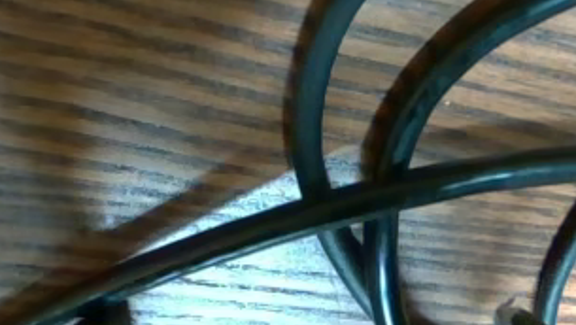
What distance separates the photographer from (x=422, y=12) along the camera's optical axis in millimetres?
75

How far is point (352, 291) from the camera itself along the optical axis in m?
0.10

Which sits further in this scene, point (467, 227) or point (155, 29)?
point (467, 227)

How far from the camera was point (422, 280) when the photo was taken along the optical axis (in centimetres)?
9.9

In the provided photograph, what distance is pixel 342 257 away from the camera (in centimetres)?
9.3

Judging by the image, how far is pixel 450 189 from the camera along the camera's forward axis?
0.09 m

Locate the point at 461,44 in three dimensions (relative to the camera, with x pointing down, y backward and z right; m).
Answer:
(-0.015, -0.076, 0.022)

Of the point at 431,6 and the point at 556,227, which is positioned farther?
the point at 556,227

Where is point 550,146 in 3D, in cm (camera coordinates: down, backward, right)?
(-0.2, -8.7, 3.8)

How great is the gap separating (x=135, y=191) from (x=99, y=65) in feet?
0.06

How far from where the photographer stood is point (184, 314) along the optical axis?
9.9 cm

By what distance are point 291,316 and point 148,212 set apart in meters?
0.03

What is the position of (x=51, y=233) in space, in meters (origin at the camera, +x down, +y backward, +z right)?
(0.010, -0.089, -0.033)

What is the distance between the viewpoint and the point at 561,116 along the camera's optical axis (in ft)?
0.28

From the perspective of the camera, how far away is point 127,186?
0.09 metres

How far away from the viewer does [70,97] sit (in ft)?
0.26

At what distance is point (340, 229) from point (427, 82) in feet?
0.08

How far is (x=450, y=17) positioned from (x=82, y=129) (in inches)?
1.93

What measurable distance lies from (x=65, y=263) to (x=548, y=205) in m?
0.07
